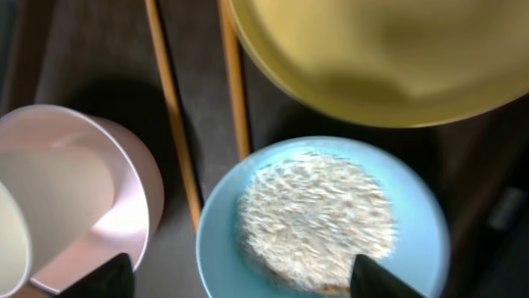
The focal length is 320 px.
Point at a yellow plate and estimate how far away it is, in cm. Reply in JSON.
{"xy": [361, 101], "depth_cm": 17.8}
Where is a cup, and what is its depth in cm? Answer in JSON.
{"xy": [18, 201], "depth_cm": 14.8}
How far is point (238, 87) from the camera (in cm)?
19.5
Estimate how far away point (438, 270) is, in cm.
15.2
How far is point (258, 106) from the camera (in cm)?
19.8
